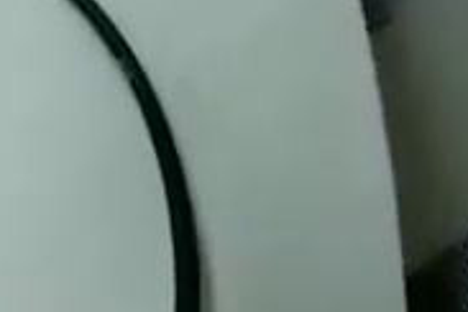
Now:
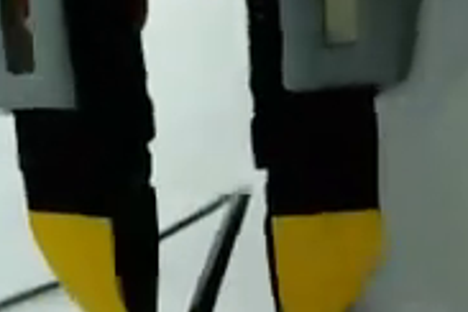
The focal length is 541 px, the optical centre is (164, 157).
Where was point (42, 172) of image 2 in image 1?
moved
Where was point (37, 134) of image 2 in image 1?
moved
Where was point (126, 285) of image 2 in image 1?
moved
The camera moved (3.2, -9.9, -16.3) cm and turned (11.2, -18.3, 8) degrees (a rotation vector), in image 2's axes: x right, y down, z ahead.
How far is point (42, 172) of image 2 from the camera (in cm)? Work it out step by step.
Same point in image 1: it moved, so can't triangulate
Depth ≈ 10.9 cm
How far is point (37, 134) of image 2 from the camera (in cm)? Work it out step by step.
Same point in image 1: it moved, so can't triangulate
Depth ≈ 10.6 cm
